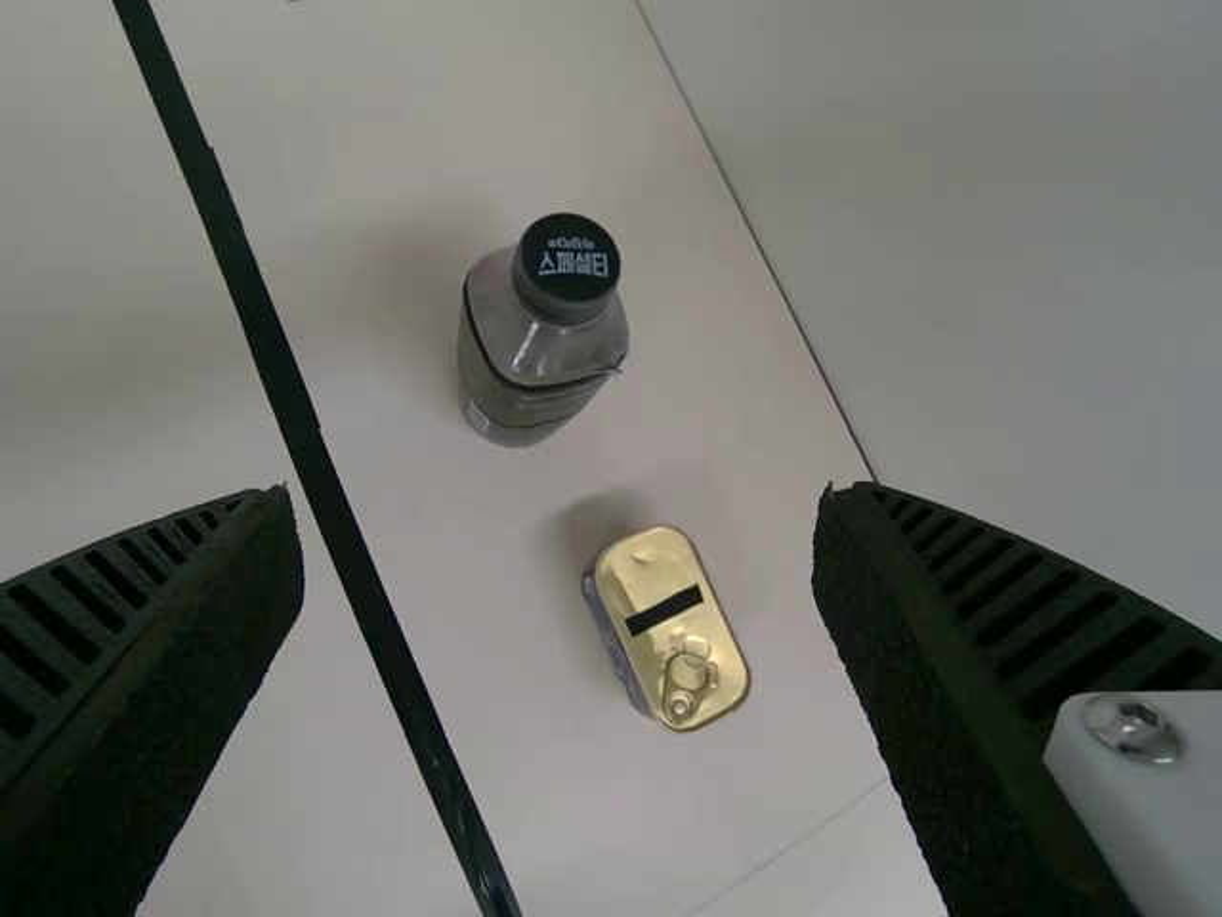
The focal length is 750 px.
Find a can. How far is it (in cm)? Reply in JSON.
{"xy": [676, 658], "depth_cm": 37.6}
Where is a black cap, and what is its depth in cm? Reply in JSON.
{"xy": [566, 262], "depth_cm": 28.1}
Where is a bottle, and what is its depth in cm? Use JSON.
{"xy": [545, 325], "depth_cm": 29.6}
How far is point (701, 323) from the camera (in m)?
0.479
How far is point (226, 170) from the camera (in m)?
0.424
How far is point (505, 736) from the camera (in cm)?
38.8
